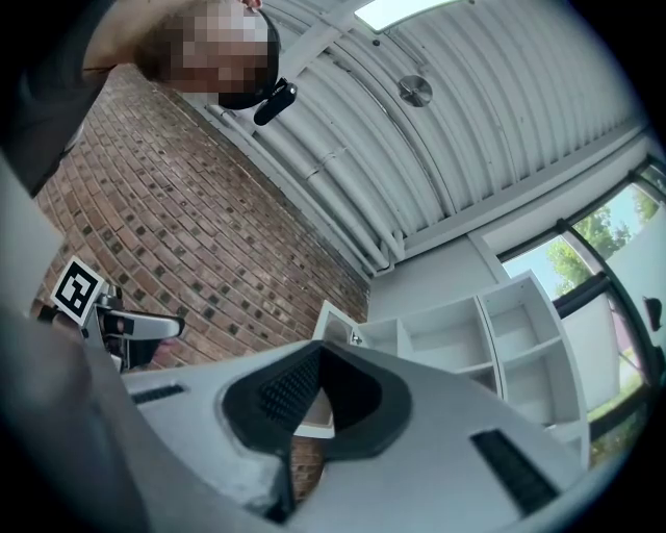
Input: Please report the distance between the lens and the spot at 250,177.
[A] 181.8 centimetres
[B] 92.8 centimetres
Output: B
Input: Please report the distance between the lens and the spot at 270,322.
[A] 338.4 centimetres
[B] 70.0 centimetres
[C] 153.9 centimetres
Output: B
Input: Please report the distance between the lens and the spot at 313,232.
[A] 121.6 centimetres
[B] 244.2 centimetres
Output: A
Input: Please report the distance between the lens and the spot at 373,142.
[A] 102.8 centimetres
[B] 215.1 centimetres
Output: A
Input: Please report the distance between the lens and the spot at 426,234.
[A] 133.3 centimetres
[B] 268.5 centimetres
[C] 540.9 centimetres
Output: A
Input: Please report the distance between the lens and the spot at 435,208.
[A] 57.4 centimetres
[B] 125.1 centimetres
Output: B
